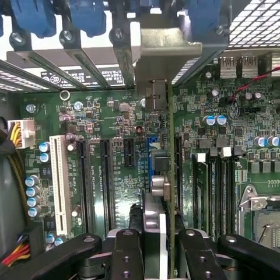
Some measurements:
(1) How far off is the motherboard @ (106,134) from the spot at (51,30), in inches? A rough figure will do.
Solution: About 5 inches.
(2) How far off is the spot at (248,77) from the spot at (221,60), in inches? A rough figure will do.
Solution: About 1 inch.
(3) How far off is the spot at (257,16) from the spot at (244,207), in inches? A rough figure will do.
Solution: About 6 inches.
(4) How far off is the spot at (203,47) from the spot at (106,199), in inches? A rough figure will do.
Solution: About 6 inches.
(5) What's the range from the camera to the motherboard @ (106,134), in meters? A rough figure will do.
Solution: About 0.20 meters.
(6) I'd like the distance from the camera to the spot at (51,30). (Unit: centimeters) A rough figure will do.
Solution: About 9 centimeters.
